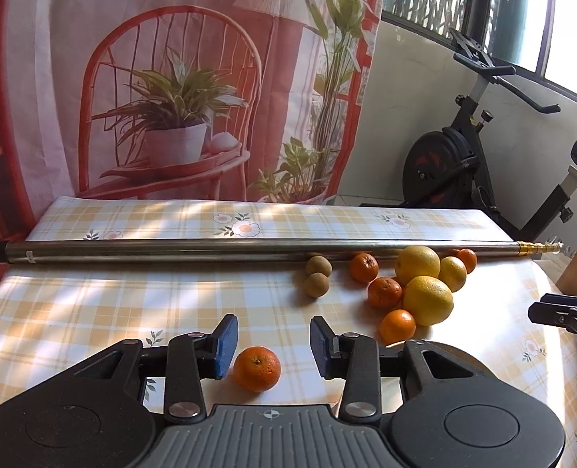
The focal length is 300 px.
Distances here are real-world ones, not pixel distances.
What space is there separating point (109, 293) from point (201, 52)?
1.524ft

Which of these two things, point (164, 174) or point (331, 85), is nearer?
point (164, 174)

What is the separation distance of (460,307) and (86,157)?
0.63 m

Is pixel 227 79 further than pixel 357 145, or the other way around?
pixel 357 145

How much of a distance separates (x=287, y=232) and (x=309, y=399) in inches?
9.36

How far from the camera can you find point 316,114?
0.84m

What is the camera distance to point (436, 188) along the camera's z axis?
1.22 m

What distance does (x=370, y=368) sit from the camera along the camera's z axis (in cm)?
7.8

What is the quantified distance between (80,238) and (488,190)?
1239 millimetres

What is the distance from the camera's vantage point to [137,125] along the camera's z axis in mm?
472

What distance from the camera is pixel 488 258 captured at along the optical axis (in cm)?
44.6

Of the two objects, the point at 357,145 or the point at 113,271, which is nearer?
the point at 113,271

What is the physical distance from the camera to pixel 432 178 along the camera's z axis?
4.106 ft

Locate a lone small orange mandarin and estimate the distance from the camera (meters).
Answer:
(257, 369), 0.204 meters

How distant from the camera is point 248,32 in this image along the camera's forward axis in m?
0.52

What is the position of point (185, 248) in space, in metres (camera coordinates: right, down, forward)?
(-0.111, 0.015, 0.311)

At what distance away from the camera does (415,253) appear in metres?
0.33

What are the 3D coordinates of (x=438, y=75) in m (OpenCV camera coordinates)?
(0.798, -0.841, 1.268)
